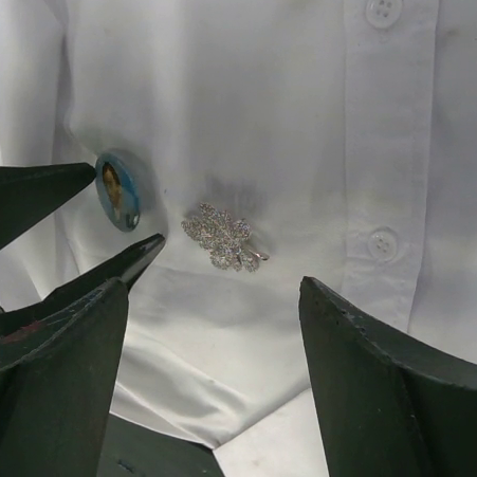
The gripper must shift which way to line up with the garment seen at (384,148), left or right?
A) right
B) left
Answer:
A) right
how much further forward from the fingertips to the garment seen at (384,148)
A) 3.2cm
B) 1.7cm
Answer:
A) 3.2cm
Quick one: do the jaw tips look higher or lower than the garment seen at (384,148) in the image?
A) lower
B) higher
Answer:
A) lower
